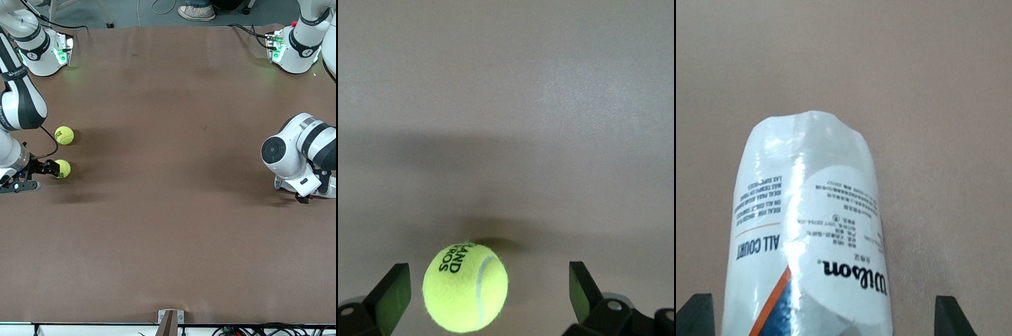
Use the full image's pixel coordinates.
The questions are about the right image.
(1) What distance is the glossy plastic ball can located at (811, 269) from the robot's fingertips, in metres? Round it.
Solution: 0.04
